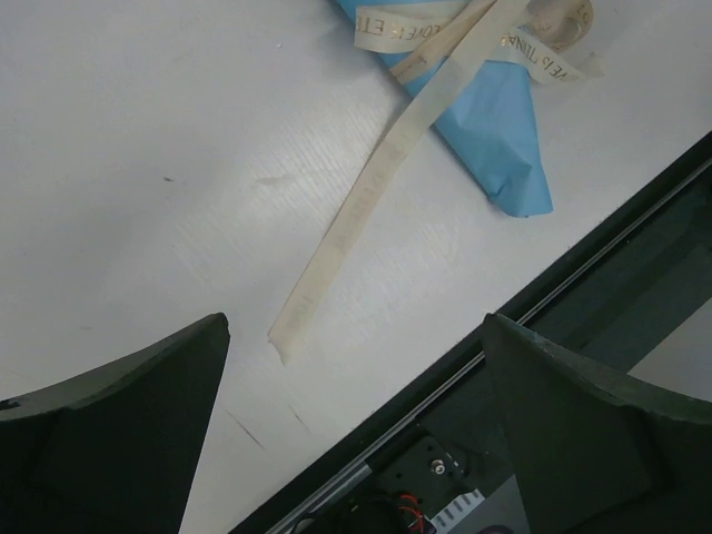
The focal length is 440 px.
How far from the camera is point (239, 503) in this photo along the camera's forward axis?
1.253ft

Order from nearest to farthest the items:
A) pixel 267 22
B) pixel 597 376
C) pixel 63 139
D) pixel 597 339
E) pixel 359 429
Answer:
pixel 597 376 < pixel 63 139 < pixel 267 22 < pixel 359 429 < pixel 597 339

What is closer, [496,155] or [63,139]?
[63,139]

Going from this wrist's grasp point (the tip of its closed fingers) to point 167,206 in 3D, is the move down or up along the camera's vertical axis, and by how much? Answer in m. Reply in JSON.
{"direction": "up", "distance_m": 0.070}

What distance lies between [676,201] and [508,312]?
0.758 ft

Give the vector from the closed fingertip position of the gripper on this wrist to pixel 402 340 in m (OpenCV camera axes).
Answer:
(0.041, 0.043, 0.252)

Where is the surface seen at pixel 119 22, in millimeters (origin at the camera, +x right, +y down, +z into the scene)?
(-170, -179, 302)

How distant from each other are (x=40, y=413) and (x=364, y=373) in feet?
1.121

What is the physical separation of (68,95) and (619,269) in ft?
1.707

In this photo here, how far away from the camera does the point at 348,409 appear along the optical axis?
39.7 cm

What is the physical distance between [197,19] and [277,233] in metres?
0.168

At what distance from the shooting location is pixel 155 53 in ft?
1.021

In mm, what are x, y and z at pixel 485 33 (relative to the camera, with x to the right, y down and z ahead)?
(94, -181, 321)

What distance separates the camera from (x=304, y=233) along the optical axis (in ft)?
1.181

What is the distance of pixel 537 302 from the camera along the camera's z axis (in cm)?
43.6

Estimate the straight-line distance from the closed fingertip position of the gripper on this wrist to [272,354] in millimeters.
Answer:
235

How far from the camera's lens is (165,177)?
1.066 feet

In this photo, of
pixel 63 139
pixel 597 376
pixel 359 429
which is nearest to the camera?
pixel 597 376

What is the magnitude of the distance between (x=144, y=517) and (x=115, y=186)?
0.287m

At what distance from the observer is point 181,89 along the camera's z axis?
0.320 m

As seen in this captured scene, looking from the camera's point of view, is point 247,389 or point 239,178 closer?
point 239,178

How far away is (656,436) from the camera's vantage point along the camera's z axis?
0.061m

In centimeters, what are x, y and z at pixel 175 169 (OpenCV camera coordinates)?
(-14.0, -8.0, 32.6)

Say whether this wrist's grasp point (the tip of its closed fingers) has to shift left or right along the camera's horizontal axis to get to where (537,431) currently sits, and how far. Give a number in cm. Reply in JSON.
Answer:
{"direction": "right", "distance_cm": 4.4}

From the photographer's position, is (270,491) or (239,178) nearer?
(239,178)

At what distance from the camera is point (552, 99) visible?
0.406 metres

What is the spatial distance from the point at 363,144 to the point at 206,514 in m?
0.347
